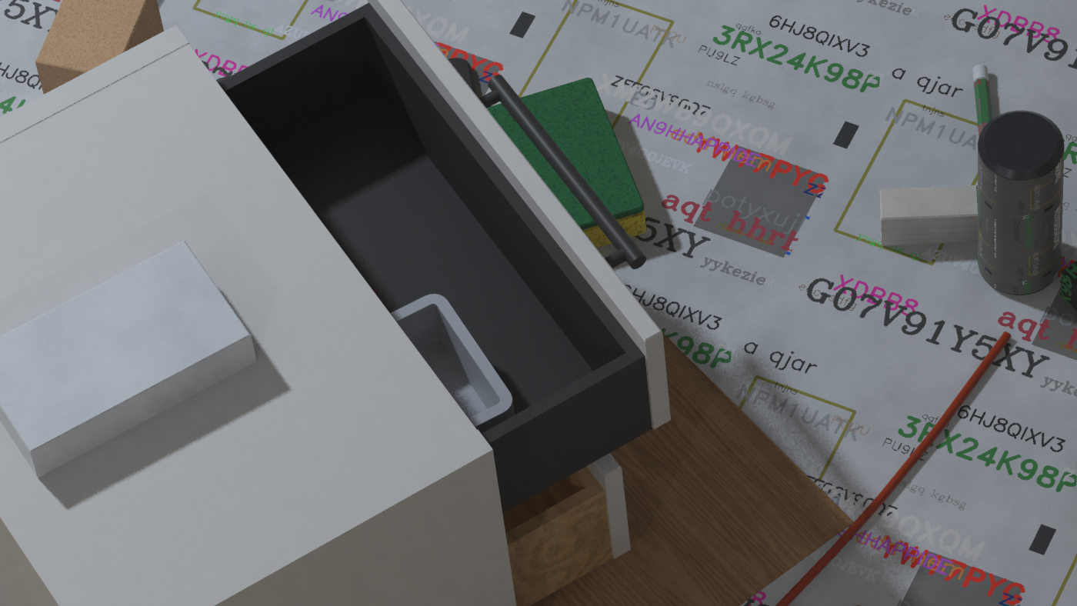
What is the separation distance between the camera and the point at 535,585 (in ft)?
9.769

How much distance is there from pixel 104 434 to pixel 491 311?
0.947 ft

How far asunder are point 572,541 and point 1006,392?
0.307 meters

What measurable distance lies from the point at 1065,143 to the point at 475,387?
0.477 meters

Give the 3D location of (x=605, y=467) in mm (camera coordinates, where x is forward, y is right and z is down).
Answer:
(2929, 40, 99)

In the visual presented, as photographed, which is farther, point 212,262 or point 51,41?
point 51,41

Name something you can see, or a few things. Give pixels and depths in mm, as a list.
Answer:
- can (1020,202): 3025 mm

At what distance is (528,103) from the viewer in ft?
10.463

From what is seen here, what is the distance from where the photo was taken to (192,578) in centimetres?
275.0

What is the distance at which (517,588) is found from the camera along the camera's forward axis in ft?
9.737

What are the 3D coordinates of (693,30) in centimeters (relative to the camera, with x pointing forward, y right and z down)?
(325.2, 10.3, -18.1)

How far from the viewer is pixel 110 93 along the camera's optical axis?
9.667 feet

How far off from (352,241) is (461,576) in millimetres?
254

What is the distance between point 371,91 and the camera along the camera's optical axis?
3.071 metres

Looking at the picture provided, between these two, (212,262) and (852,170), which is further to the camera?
(852,170)

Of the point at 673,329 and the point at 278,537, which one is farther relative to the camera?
the point at 673,329

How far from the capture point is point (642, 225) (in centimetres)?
315.3

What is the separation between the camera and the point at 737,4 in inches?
128.38
